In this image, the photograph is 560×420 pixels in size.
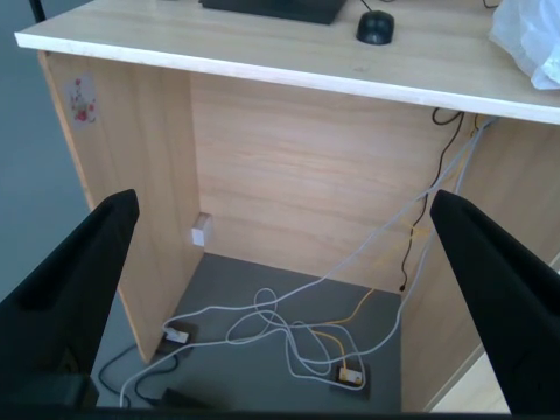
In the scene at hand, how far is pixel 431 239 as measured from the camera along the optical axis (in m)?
1.072

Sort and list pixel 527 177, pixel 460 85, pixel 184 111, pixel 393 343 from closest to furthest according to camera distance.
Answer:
pixel 460 85 → pixel 527 177 → pixel 184 111 → pixel 393 343

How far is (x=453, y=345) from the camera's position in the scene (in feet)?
2.689

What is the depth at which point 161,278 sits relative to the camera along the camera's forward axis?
1054 millimetres

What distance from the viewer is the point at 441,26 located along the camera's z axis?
599 mm

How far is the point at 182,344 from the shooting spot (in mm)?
1134

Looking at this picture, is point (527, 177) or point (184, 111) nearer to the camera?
point (527, 177)

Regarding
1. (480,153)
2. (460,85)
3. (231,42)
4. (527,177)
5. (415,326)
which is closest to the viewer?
(460,85)

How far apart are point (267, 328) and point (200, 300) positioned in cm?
24.1

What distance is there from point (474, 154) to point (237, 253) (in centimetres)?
79.5

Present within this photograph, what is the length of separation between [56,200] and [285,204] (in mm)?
1043

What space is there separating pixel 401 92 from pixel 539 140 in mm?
366

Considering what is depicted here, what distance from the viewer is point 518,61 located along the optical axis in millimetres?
440

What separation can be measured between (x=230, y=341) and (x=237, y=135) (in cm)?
61.4

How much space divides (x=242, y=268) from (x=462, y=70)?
100.3 cm

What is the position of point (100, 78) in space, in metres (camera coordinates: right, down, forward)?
(-0.299, -0.219, 0.625)

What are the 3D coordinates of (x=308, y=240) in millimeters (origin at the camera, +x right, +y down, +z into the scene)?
(92, 101, 1239)

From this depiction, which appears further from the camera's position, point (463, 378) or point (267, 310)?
point (267, 310)

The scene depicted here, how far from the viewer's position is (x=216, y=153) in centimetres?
107.8

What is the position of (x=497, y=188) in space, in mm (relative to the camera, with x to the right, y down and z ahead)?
(418, -41, 755)

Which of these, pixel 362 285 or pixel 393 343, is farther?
pixel 362 285

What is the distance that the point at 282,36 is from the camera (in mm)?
524

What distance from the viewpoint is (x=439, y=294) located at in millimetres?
948
